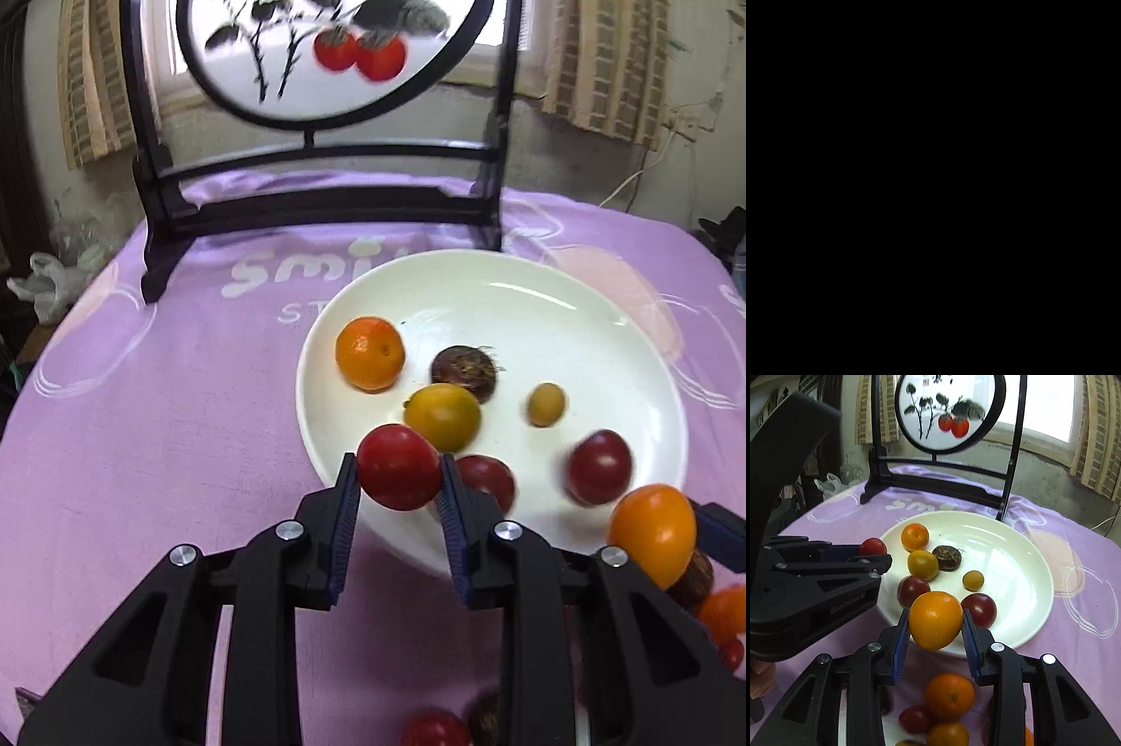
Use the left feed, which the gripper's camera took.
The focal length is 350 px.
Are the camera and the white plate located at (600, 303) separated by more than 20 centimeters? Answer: yes
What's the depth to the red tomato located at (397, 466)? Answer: about 10.3 centimeters
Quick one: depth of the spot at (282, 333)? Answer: about 25.8 centimeters
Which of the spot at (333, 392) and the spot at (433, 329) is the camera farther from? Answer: the spot at (433, 329)
